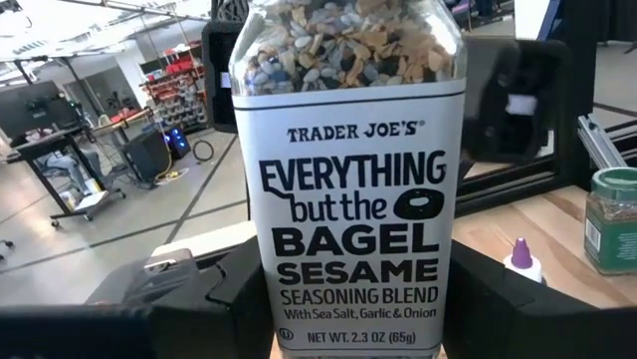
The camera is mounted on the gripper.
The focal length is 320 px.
- To bring the small labelled jar seen at (611, 200) into the middle of the view after focusing on the spice jar seen at (348, 66), should I tell the operator to pan right or left?
- Right.
- If I'm facing the camera, should I look to my right or left of the small labelled jar seen at (611, 200) to find the spice jar seen at (348, 66)?
- Right.
- Turn the image a quarter turn anticlockwise: which of the spice jar seen at (348, 66) or the small labelled jar seen at (611, 200) is then nearer the left-hand edge?
- The spice jar.
- To make the small labelled jar seen at (611, 200) as far from the camera as the spice jar seen at (348, 66), which way would the small labelled jar seen at (611, 200) need to move, toward the camera or away from the camera?
- Toward the camera.
- For the spice jar seen at (348, 66) and the small labelled jar seen at (611, 200) to be equally far from the camera by moving only the small labelled jar seen at (611, 200), should the small labelled jar seen at (611, 200) go toward the camera or away from the camera?
- Toward the camera.
